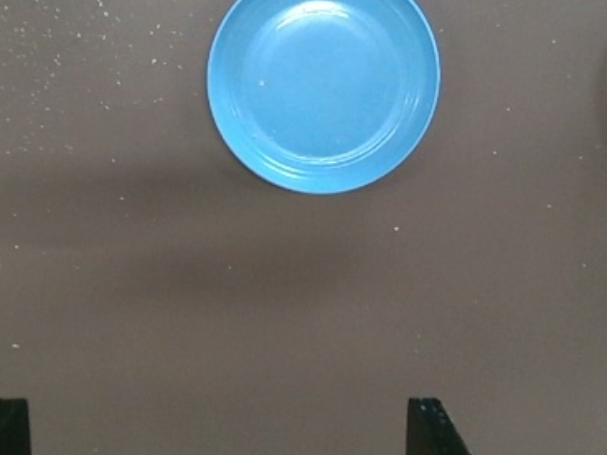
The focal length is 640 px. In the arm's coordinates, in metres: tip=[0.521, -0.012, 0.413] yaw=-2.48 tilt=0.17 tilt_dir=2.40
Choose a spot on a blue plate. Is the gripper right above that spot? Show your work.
Blue plate: pixel (324, 63)
Going straight down, the gripper lands at: (235, 124)
Offset right in the picture: about 0.079 m
Offset up in the picture: about 0.050 m
Picture right, in the arm's axes = (cos(yaw), sin(yaw)) = (cos(-2.48), sin(-2.48)) = (-0.789, -0.614)
Picture up, in the arm's axes = (-sin(yaw), cos(yaw)) = (0.614, -0.789)
Move = offset right * picture right + offset up * picture up = 0.079 * (-0.789, -0.614) + 0.050 * (0.614, -0.789) = (-0.032, -0.088) m
Target = tip + move = (0.521, -0.012) + (-0.032, -0.088) = (0.489, -0.100) m
Length of the move = sqrt((-0.032)^2 + (-0.088)^2) = 0.094 m
Lined up (within 0.02 m)? 0.094 >= 0.02, so no
